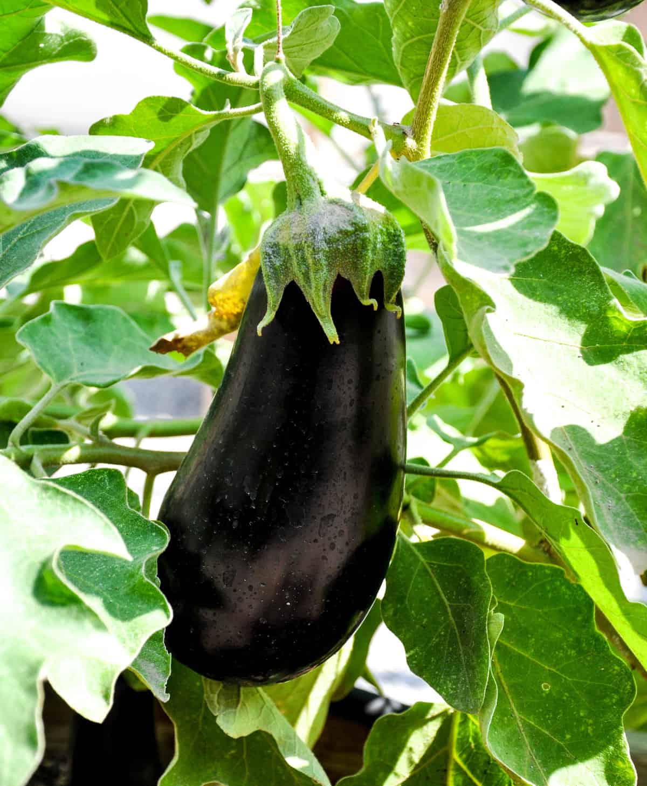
Measured across, the curled leaf at (221, 313) comes to two centimetres.
The real-world width of the green spiky calyx at (322, 225) is close to five centimetres.
To fit around the eggplant at (288, 490), the fingers should spread nine centimetres.
Straight-line distance, the curled leaf at (221, 313) to the eggplant at (288, 490): twelve centimetres.
The span of the green spiky calyx at (322, 225) along its longest direction is eleven centimetres.
Side to side, the width of the thick green stem at (288, 137) is about one centimetre.
